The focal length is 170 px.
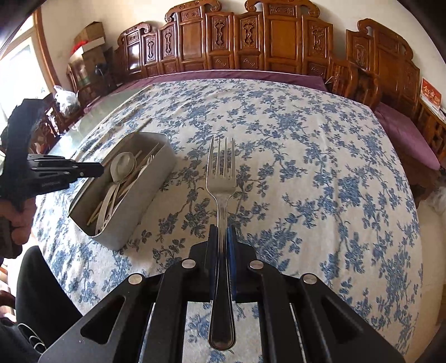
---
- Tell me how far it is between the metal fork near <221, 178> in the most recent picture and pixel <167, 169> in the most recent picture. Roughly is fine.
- It's about 16 cm.
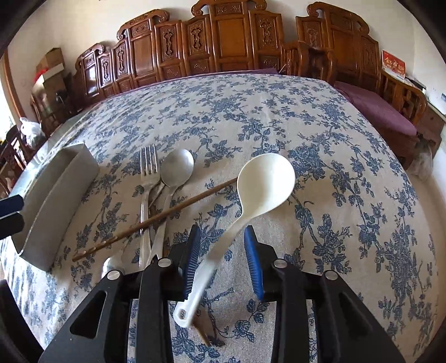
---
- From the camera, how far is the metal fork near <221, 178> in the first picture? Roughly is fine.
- 16 cm from the camera.
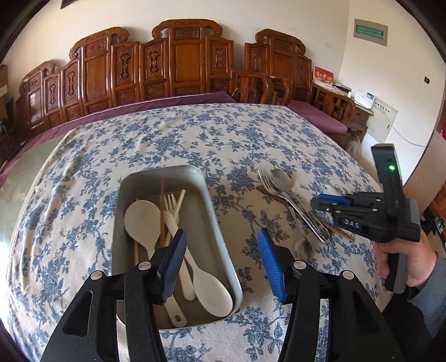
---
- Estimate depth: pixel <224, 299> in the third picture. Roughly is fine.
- Roughly 15 cm from the viewpoint.
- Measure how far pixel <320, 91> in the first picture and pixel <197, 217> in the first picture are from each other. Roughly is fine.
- About 60 cm.
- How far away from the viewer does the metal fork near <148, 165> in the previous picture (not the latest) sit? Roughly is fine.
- It's roughly 22 cm from the lens.
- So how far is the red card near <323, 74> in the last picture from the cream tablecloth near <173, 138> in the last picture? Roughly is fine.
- ~175 cm
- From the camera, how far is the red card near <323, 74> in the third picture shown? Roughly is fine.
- Its depth is about 123 cm.
